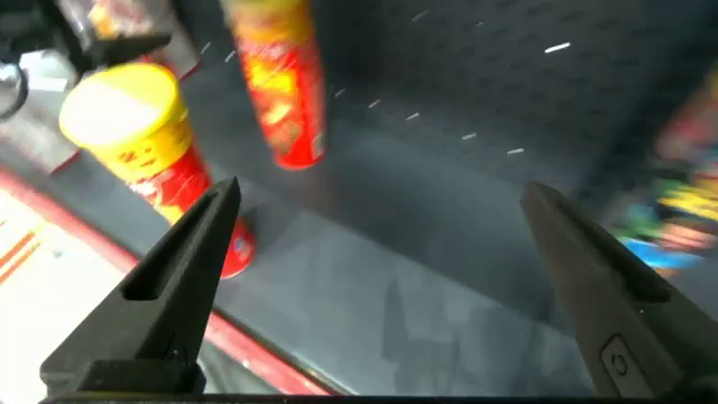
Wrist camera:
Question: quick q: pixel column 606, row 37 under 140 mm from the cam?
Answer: No

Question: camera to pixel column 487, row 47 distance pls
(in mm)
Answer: About 341 mm

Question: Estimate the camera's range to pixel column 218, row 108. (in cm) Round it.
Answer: About 57 cm

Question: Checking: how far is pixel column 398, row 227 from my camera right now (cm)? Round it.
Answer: About 42 cm

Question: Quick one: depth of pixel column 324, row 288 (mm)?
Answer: About 382 mm

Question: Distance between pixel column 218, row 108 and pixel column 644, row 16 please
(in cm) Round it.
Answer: About 53 cm

